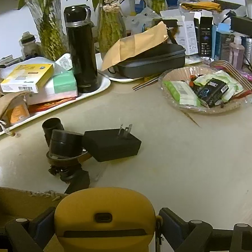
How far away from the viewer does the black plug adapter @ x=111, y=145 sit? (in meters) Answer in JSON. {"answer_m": 0.327}
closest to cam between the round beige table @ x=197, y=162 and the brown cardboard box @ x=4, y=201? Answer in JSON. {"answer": "brown cardboard box"}
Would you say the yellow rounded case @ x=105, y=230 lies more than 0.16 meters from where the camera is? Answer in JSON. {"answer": false}
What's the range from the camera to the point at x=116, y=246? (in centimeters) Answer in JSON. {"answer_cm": 10.3}
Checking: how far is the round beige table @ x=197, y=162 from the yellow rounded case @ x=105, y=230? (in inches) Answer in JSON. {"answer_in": 11.1}
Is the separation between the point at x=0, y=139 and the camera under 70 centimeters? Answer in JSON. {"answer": true}
